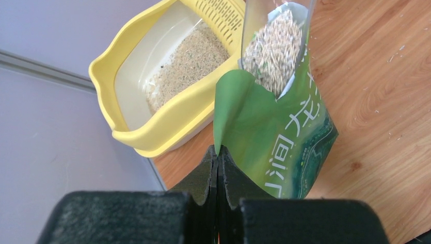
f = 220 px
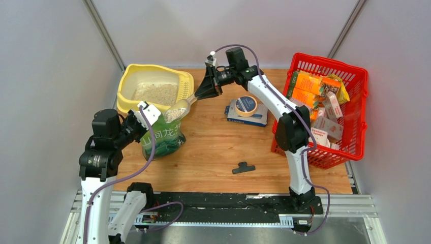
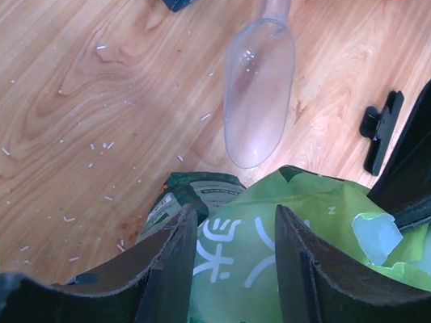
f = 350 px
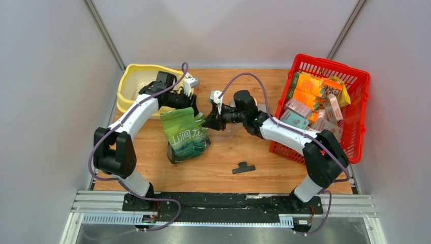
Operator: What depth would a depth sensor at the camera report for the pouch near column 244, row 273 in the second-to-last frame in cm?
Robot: 14.5 cm
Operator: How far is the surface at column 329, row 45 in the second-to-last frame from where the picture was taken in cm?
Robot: 35.8 cm
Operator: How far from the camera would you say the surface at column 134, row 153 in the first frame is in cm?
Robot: 63.3 cm
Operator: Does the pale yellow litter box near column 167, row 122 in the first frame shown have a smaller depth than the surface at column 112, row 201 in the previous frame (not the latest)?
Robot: no
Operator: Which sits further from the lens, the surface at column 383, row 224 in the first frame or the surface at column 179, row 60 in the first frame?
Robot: the surface at column 179, row 60 in the first frame
